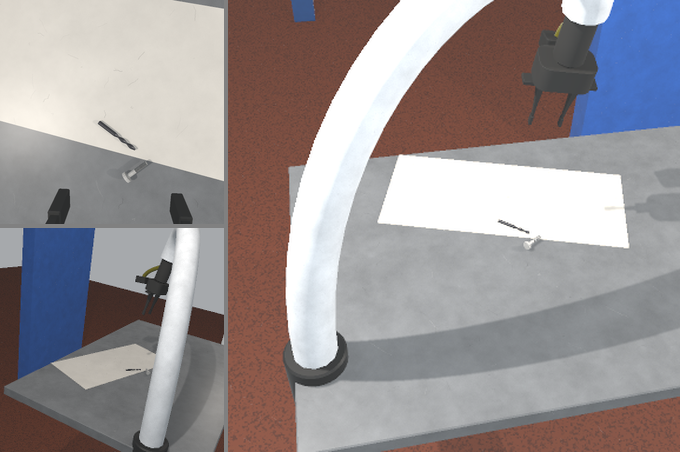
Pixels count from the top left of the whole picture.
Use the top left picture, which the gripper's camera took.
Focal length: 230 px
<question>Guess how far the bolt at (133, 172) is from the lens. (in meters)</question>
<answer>0.304 m</answer>
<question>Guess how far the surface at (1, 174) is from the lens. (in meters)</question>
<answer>0.348 m</answer>
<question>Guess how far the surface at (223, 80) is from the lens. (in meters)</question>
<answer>0.290 m</answer>
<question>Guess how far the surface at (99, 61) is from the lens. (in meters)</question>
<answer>0.314 m</answer>
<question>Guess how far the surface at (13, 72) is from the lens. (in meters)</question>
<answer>0.334 m</answer>
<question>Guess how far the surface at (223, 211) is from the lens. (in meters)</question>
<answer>0.300 m</answer>
